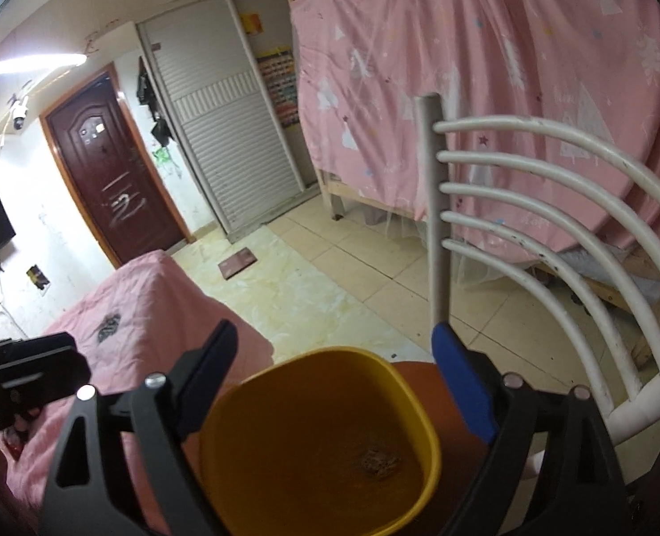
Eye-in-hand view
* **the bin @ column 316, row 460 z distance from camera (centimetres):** 34.4
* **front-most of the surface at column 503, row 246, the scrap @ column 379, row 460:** scrap @ column 379, row 460
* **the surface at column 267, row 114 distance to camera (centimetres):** 186.2
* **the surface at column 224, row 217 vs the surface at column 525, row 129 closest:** surface at column 525, row 129
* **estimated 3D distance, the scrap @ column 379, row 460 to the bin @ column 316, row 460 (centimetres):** 9.6
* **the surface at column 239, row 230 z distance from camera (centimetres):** 214.8
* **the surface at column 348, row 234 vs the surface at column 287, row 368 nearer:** surface at column 287, row 368
